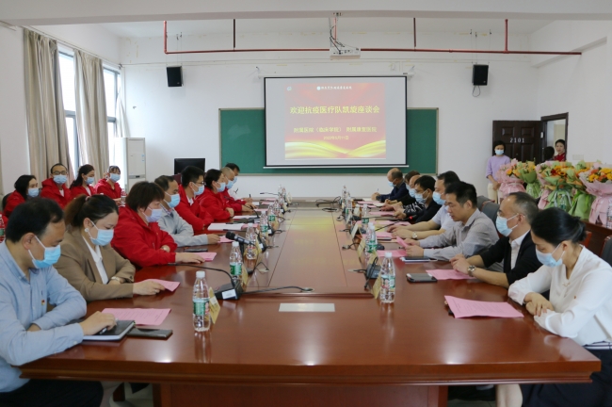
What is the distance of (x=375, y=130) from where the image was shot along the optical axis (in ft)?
29.4

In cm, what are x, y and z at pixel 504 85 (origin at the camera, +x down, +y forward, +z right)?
(-212, 903, 356)

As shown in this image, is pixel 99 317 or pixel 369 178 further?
pixel 369 178

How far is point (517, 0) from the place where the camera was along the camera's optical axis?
5.27m

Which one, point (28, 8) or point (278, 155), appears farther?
point (278, 155)

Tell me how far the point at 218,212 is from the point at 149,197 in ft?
6.74

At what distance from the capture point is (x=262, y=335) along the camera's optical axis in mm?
1768

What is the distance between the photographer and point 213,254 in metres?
3.12

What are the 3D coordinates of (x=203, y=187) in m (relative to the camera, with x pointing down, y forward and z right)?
(-0.16, 5.02, -1.02)

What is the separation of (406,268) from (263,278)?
81cm

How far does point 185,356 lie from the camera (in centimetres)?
159

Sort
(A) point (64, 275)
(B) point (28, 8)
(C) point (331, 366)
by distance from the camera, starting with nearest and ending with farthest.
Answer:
(C) point (331, 366)
(A) point (64, 275)
(B) point (28, 8)

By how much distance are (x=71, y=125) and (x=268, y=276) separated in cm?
621

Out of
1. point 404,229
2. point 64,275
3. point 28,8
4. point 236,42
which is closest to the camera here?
point 64,275

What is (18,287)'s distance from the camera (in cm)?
176

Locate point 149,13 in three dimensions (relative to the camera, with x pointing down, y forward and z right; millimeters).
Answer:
(-2001, 5301, -1654)

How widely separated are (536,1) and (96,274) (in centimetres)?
508

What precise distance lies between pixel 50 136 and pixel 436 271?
5806 mm

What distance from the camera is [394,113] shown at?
8914 millimetres

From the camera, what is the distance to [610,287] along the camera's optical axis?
1833 millimetres

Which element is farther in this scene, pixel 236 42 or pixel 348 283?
pixel 236 42

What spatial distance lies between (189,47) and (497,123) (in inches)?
222

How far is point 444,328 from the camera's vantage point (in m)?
1.84
